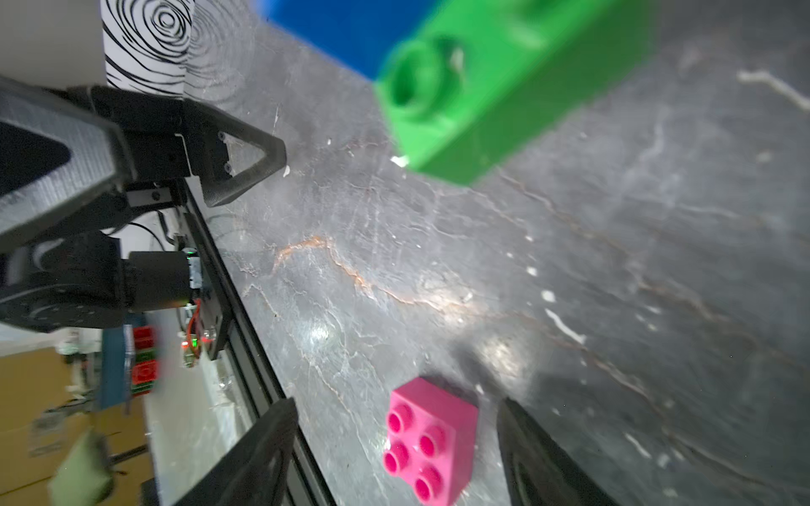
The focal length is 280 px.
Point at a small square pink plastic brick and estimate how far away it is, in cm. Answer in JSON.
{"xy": [431, 420], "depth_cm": 10.8}
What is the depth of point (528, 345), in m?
0.10
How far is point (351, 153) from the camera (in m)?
0.17
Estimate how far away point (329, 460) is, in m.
0.18
